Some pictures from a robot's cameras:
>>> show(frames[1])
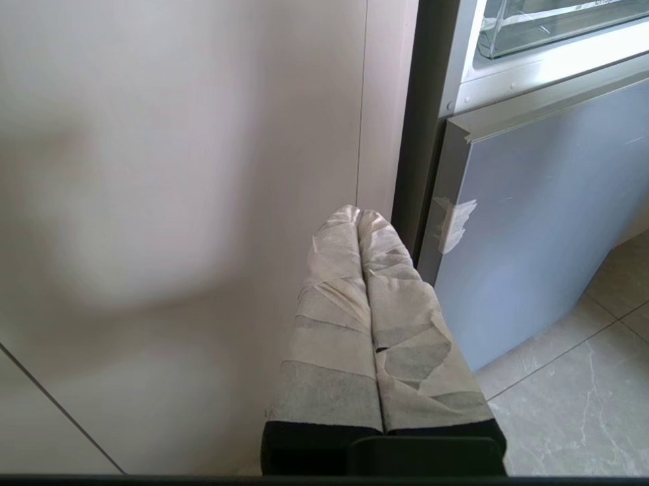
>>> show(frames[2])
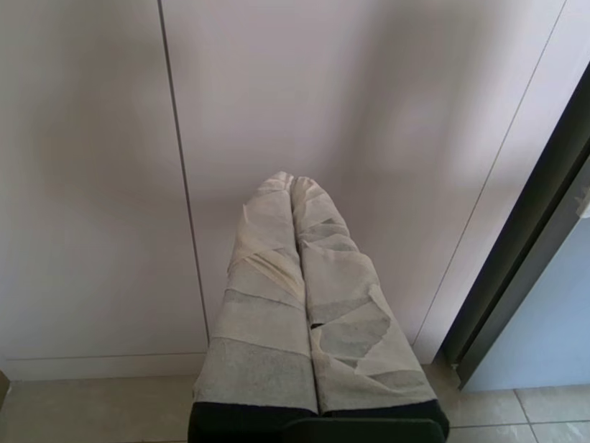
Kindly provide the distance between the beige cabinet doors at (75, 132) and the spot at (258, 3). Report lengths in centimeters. 28.2 centimeters
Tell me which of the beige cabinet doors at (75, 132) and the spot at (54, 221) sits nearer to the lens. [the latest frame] The beige cabinet doors at (75, 132)
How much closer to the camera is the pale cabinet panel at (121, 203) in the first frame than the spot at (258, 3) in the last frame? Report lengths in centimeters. 6.7 centimeters
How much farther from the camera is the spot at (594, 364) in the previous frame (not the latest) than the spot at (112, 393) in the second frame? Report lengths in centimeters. 15.8 centimeters
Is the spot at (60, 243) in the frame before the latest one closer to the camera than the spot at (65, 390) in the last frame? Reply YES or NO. YES
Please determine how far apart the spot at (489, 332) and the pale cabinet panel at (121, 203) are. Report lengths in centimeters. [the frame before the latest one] 82.7 centimeters
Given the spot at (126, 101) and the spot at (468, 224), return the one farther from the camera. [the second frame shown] The spot at (468, 224)
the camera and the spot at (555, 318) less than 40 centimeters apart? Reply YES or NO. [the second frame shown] NO
